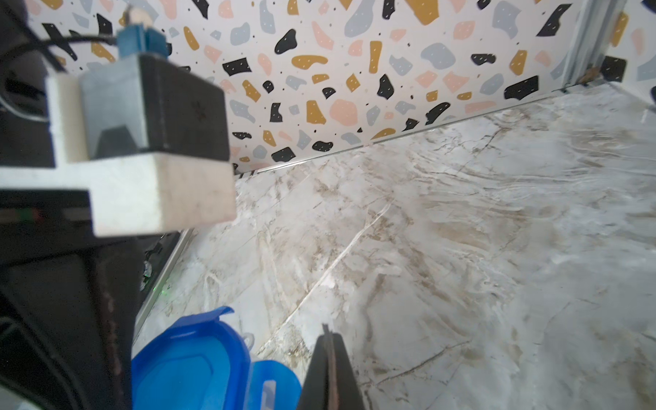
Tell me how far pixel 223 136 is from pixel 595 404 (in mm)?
279

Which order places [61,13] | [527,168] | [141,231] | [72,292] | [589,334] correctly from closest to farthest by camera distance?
[141,231], [72,292], [589,334], [527,168], [61,13]

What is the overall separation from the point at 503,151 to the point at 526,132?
51mm

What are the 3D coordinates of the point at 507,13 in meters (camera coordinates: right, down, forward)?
(0.284, -0.282, 0.388)

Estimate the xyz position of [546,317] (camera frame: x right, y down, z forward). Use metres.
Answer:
(0.187, 0.090, 0.206)

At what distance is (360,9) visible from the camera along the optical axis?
0.403 meters

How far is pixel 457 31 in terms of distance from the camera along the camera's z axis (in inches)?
16.14

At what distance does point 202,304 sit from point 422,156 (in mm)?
385

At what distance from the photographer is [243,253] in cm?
37.7

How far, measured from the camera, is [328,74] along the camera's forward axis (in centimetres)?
47.0

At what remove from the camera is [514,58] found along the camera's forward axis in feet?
1.399

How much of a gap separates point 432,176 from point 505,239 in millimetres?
126

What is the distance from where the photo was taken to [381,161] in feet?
1.364

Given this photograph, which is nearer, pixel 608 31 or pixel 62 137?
pixel 62 137

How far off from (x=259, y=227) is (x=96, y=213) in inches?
13.67

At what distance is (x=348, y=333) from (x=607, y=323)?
212 mm

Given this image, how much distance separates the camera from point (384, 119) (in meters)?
0.516

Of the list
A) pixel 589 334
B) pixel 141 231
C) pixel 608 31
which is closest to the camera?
pixel 141 231

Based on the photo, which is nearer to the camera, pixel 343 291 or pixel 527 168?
pixel 343 291

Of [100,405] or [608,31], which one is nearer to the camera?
[100,405]

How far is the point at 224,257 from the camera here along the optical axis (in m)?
0.384

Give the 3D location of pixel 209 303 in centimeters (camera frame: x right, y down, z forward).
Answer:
(-16.3, 12.5, 33.4)

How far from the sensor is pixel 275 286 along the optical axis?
0.317 meters
